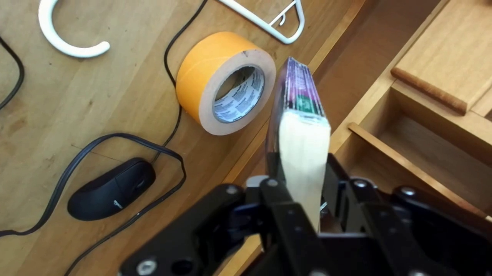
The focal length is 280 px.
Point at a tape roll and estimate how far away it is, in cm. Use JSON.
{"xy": [204, 76], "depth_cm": 29.5}
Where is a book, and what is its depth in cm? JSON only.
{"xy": [305, 138], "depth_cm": 15.7}
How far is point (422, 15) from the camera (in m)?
0.441
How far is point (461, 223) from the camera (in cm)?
9.9
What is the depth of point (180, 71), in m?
0.316
